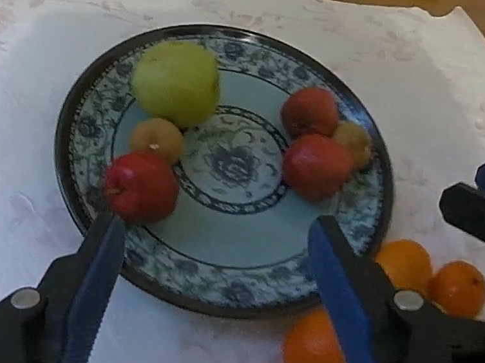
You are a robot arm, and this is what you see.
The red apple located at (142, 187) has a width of 3 centimetres.
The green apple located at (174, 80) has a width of 4 centimetres.
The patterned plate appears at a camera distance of 17 centimetres.
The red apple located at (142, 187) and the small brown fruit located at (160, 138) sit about 3 centimetres from each other.
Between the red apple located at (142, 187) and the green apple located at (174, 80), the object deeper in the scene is the green apple.
